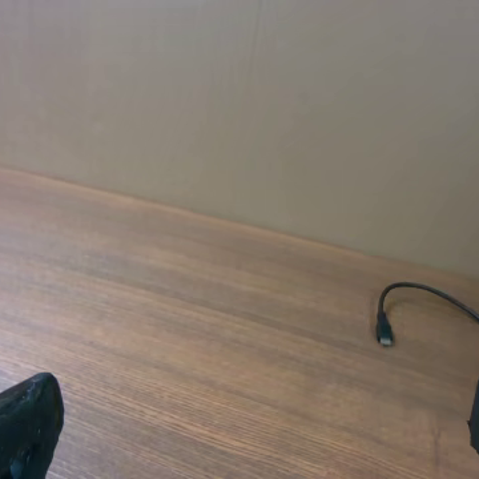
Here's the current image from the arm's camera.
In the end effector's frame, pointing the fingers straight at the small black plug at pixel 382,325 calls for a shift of 4 in to the right and 8 in down.
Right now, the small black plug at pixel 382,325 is 15 in from the gripper tips.
